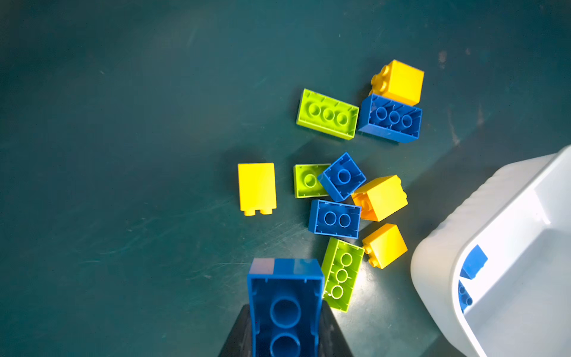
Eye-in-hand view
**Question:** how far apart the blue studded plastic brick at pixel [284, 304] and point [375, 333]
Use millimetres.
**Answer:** The segment joining the blue studded plastic brick at pixel [284, 304] and point [375, 333] has a length of 213 millimetres.

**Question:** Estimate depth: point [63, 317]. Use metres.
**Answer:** The camera is separated from point [63, 317] by 0.174 metres.

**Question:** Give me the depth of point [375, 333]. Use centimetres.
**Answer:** The range from the camera to point [375, 333] is 23.4 centimetres.

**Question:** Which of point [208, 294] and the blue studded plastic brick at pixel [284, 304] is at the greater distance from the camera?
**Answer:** In terms of distance to the camera, between point [208, 294] and the blue studded plastic brick at pixel [284, 304] the larger belongs to point [208, 294].

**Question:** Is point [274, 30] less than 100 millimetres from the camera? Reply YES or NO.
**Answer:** NO

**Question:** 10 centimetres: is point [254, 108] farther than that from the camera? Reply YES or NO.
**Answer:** YES

